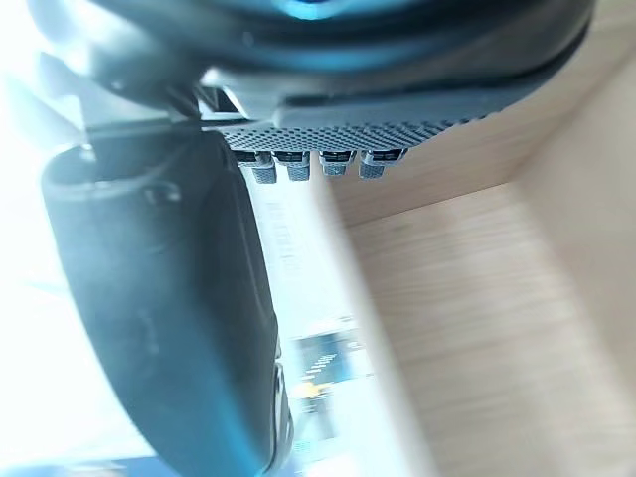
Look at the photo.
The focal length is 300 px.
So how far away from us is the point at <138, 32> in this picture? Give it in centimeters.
About 4.1 cm.
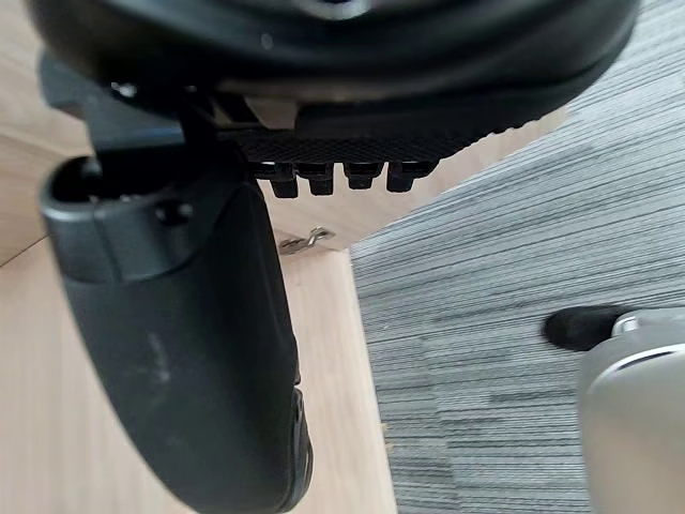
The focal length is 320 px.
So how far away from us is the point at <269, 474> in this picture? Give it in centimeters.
About 7.2 cm.
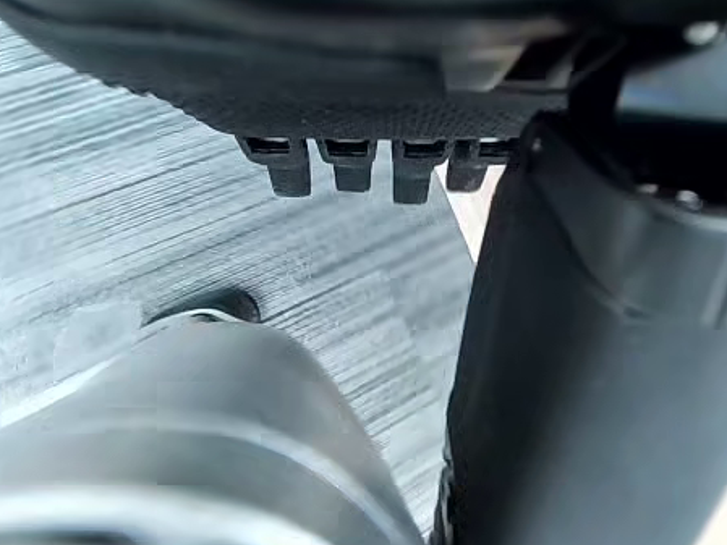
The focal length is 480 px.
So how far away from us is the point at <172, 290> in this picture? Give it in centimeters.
About 52.6 cm.
